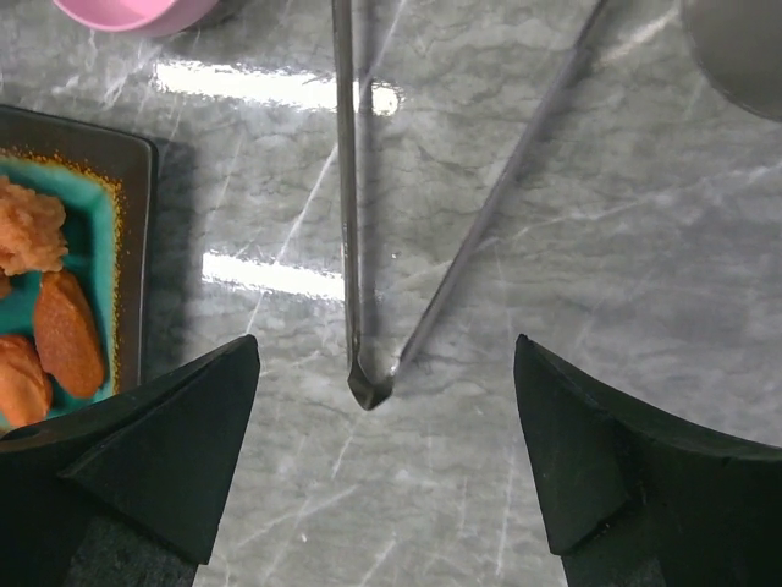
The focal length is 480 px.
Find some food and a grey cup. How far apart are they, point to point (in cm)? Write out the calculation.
Food: at (55, 343), depth ~ 24.5 cm
Grey cup: at (739, 49), depth ~ 18.1 cm
Difference across the image ~ 32.9 cm
Depth difference = 24.5 - 18.1 = 6.4 cm
Distance = sqrt(difference across the image**2 + depth difference**2) = sqrt(32.9**2 + 6.4**2) = 33.5 cm
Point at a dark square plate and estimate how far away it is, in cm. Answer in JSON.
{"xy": [135, 220], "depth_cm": 22.5}
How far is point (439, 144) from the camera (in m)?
0.212
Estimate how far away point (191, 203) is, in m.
0.239
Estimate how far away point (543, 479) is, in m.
0.118
